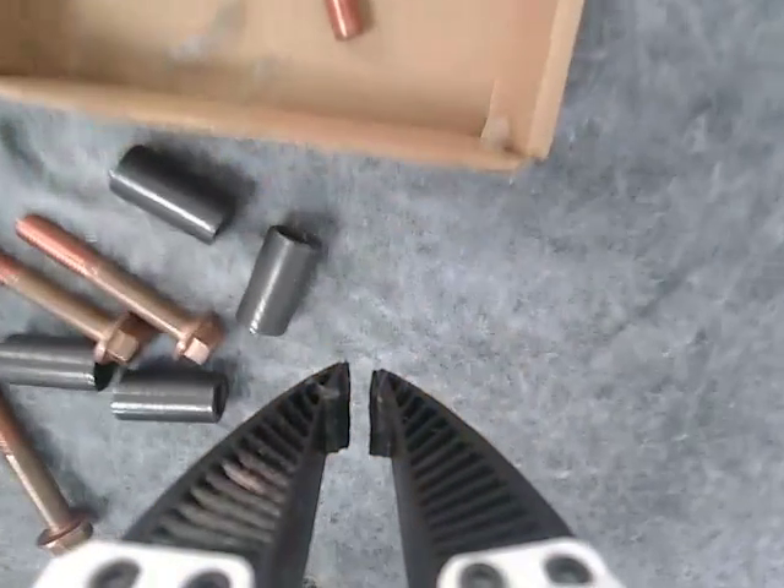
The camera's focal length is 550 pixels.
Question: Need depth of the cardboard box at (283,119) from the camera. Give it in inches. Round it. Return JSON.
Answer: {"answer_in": 6}

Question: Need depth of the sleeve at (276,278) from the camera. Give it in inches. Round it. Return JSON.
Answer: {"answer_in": 7}

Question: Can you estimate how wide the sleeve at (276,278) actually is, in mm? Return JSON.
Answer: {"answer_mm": 19}

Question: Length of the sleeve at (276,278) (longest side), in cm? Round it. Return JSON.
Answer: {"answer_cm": 4}

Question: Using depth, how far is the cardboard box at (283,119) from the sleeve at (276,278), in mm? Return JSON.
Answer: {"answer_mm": 48}

